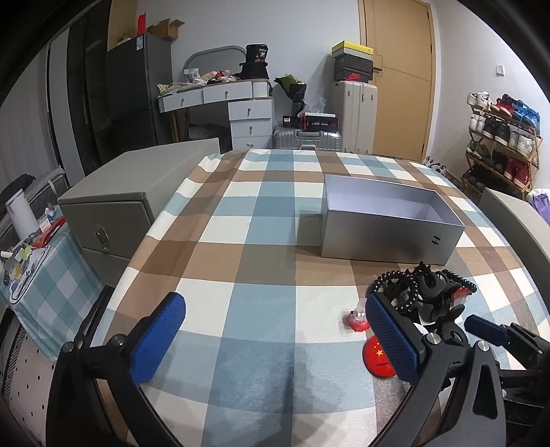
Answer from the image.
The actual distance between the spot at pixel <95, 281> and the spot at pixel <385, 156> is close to 2640 millimetres.
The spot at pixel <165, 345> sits 78 millimetres from the camera.
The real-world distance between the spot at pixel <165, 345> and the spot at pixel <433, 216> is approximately 352 millimetres.
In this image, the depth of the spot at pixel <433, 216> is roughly 258 millimetres.
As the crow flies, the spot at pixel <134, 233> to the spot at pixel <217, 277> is 269 millimetres.
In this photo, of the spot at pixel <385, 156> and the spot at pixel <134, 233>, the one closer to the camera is the spot at pixel <134, 233>.
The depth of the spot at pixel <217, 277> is 223 millimetres.
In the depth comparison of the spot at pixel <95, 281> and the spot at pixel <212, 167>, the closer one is the spot at pixel <212, 167>.
